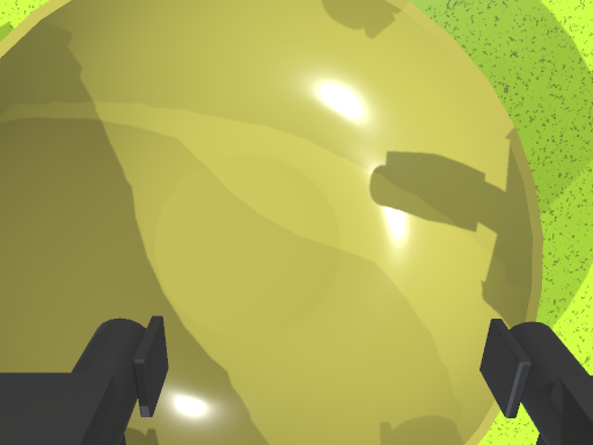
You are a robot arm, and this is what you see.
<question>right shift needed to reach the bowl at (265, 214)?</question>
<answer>no</answer>
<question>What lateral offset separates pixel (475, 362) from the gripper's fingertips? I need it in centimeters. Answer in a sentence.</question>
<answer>To line the gripper up with pixel (475, 362), it needs to move 5.1 cm to the right.</answer>
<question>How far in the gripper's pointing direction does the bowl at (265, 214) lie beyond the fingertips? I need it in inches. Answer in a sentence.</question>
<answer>The axial distance from the jaws to the bowl at (265, 214) is 3.1 in.</answer>
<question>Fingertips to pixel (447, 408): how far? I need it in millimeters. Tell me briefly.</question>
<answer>The distance separating pixel (447, 408) from the fingertips is 70 mm.</answer>
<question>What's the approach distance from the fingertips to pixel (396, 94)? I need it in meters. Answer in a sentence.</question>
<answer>Moving straight along its axis, the tool tip reaches the level of pixel (396, 94) after 0.073 m.</answer>
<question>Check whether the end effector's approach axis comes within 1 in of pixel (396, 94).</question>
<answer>no</answer>
